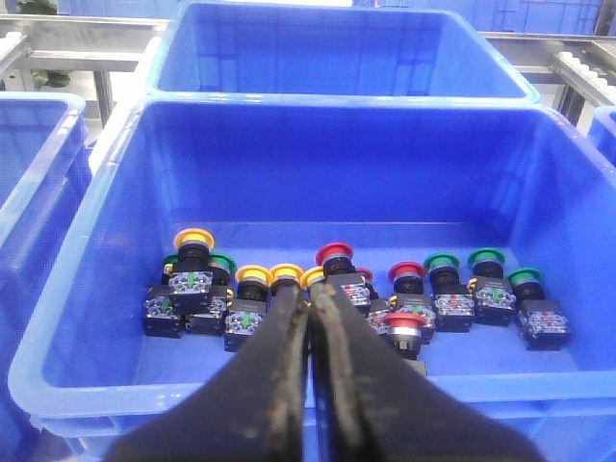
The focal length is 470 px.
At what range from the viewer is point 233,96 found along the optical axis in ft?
1.560

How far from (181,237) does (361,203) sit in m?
0.214

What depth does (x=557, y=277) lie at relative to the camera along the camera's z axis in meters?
0.468

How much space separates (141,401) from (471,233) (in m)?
0.453

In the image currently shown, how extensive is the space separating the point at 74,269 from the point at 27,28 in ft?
3.232

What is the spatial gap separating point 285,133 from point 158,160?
0.132m

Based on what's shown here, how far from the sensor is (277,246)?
53.9cm

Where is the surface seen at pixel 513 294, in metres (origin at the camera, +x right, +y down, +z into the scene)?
(0.207, 0.085, 0.481)

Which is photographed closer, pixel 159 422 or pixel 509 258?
pixel 159 422

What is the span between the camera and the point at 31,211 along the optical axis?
34.3 cm

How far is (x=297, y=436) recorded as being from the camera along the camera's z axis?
84 mm

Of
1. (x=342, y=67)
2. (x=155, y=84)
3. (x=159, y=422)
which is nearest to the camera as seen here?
(x=159, y=422)

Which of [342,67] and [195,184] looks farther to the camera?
[342,67]

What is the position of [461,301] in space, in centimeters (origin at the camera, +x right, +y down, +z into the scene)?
(14.8, 8.9, 46.0)

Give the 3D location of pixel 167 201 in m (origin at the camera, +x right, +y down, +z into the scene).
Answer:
(-0.155, -0.009, 0.521)

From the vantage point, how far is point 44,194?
1.192 feet

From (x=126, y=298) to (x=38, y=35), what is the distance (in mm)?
920

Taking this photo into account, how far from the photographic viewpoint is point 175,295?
0.406 metres

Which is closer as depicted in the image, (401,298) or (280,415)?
(280,415)

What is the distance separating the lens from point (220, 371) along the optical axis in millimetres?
83

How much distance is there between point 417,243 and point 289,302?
46.8 cm

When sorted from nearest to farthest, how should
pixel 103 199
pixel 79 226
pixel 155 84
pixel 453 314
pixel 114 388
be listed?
pixel 114 388, pixel 79 226, pixel 103 199, pixel 453 314, pixel 155 84

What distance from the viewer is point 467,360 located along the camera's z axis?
0.442 metres
